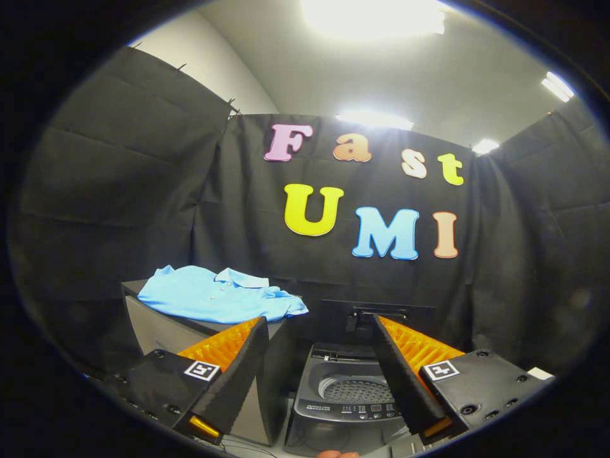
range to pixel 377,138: 113.1 centimeters
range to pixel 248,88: 163.3 centimeters
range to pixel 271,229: 106.5 centimeters
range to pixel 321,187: 110.4 centimeters
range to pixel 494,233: 78.5 centimeters
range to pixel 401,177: 106.4 centimeters
